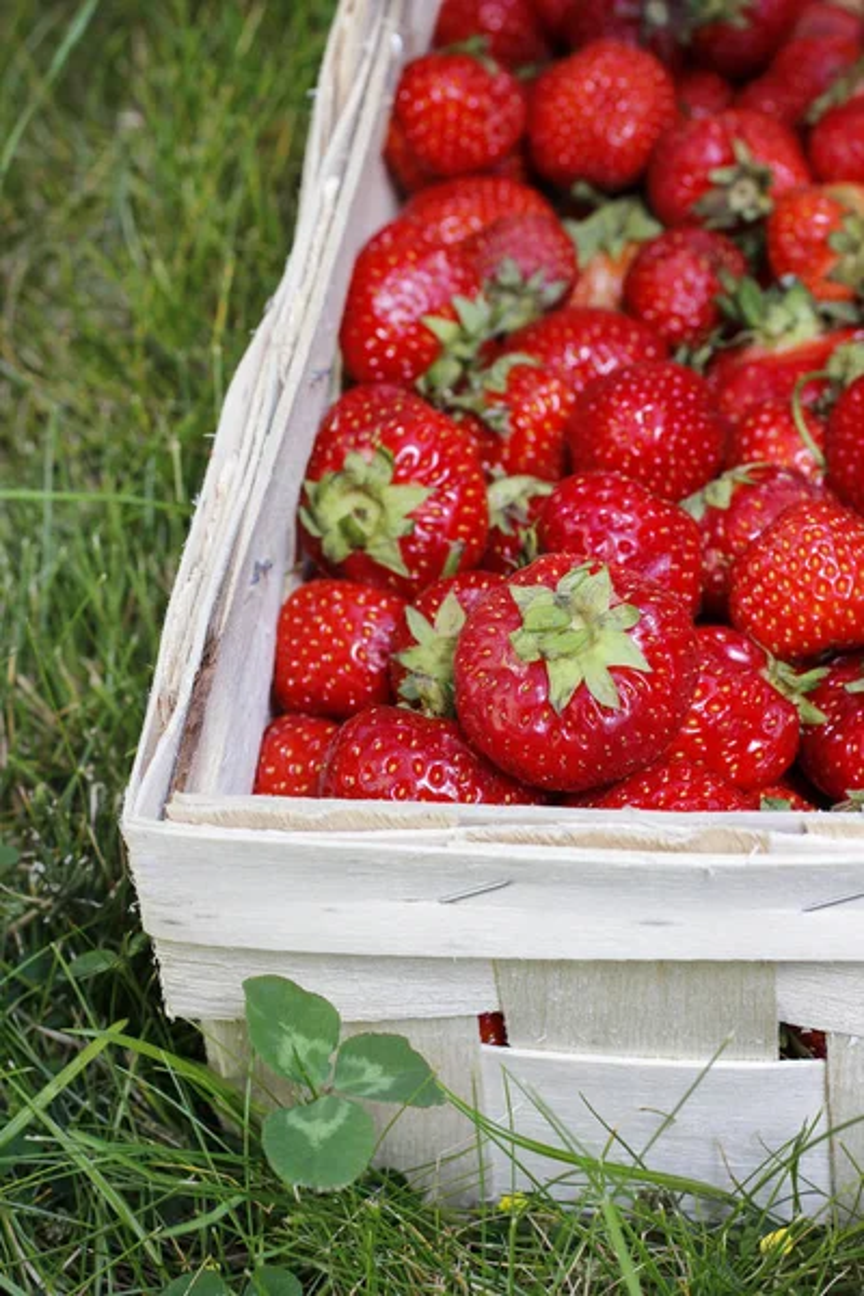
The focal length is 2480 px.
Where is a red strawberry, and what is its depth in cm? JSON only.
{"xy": [575, 672], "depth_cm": 40.3}
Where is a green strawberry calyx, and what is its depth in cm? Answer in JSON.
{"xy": [577, 636], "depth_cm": 40.4}
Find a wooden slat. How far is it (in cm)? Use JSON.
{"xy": [642, 1104], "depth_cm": 42.3}
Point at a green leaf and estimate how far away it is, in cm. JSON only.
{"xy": [320, 1143], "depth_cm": 39.2}
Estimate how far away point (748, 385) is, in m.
0.527
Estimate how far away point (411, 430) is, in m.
0.476
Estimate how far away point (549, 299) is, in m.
0.549
